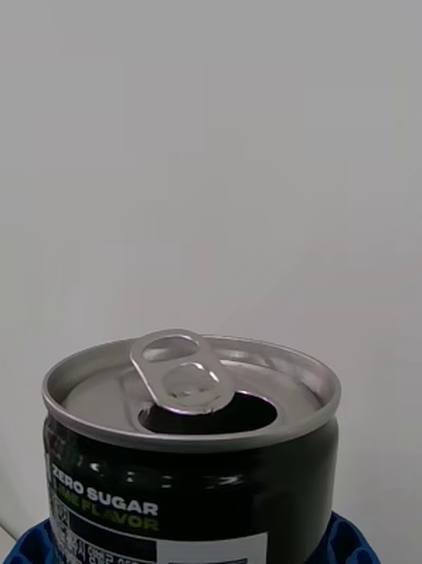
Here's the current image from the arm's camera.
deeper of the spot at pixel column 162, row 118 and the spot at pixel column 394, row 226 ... The spot at pixel column 162, row 118.
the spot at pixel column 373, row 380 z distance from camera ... 236 millimetres.
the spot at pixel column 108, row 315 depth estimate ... 365 millimetres.
